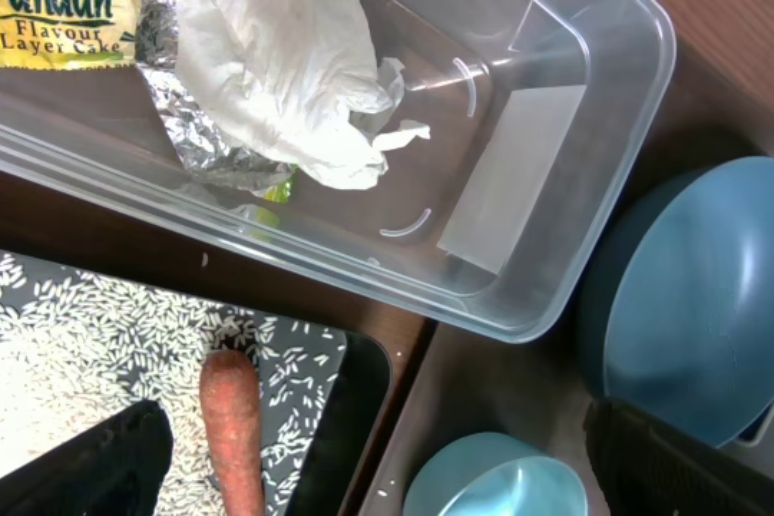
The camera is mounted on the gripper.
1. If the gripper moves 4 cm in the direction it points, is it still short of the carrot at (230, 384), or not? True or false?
true
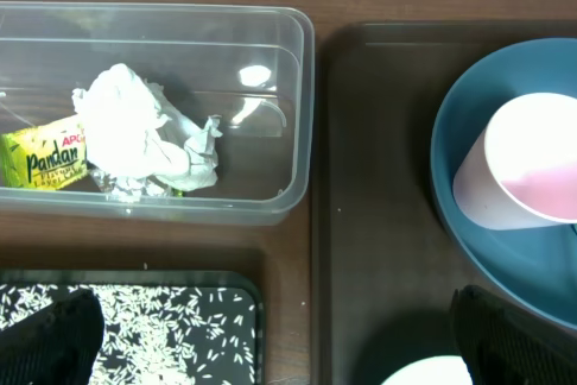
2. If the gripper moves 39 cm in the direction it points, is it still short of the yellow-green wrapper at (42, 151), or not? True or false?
false
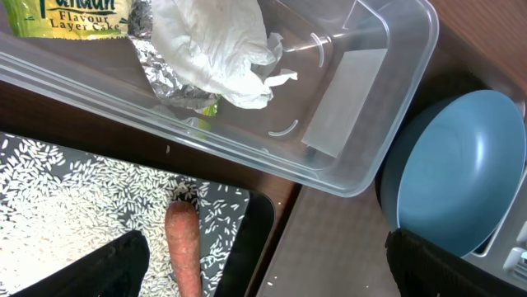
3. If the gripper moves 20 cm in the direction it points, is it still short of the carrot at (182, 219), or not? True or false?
false
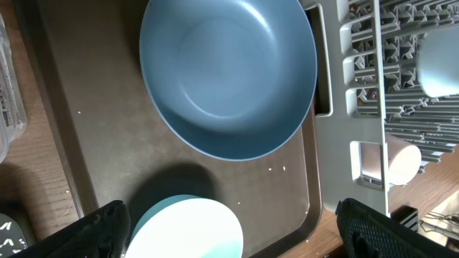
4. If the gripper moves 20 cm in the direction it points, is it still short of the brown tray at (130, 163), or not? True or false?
false
